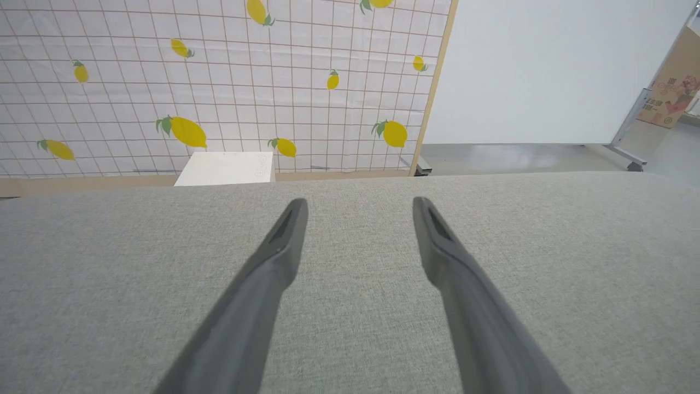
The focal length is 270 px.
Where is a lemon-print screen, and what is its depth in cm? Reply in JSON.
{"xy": [219, 82], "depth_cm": 66.7}
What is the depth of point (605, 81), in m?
1.097
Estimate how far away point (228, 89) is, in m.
0.681
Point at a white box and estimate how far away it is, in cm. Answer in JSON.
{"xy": [227, 167], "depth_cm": 71.9}
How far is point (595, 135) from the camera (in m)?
1.268
